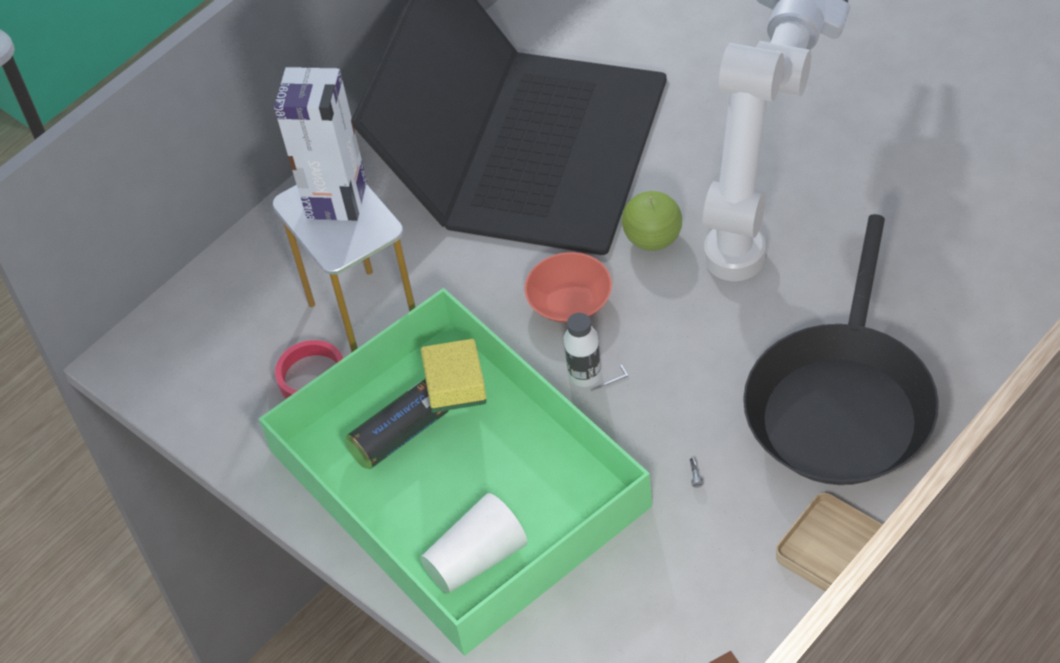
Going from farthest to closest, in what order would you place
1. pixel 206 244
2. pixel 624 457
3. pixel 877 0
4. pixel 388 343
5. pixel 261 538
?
pixel 261 538 > pixel 877 0 > pixel 206 244 > pixel 388 343 > pixel 624 457

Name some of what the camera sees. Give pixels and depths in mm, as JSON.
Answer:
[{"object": "laptop", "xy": [506, 129], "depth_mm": 2696}, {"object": "pan", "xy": [842, 394], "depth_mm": 2372}]

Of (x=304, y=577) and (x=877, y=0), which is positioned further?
(x=304, y=577)

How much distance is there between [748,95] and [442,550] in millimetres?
685

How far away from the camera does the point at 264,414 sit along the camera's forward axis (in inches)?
92.51

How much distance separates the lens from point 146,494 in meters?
2.81

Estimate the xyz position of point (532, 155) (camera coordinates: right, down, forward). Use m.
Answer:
(0.003, -0.251, 2.661)

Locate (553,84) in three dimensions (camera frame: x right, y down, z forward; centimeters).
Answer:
(3.5, -36.2, 274.2)

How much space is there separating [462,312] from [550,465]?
0.24 metres

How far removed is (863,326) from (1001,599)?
0.42 meters

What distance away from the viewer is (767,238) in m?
2.54

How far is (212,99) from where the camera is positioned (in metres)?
2.48

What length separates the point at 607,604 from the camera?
222.5 centimetres

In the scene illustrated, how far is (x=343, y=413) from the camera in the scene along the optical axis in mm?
2429

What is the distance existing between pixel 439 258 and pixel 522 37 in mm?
441

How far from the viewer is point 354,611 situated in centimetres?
333.7

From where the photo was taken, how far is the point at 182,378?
2.49 metres

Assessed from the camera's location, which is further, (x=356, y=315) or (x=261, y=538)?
(x=261, y=538)
